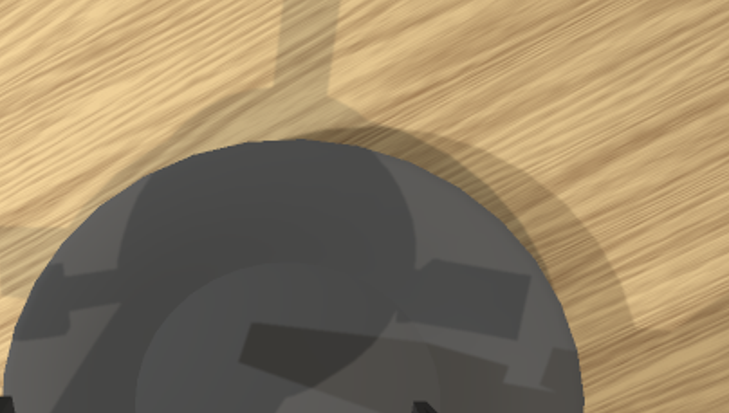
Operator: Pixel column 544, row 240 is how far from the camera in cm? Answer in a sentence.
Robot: I'd estimate 21.9 centimeters.
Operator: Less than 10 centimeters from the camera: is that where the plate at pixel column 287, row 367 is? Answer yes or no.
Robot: no
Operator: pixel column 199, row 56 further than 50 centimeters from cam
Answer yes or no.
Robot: no
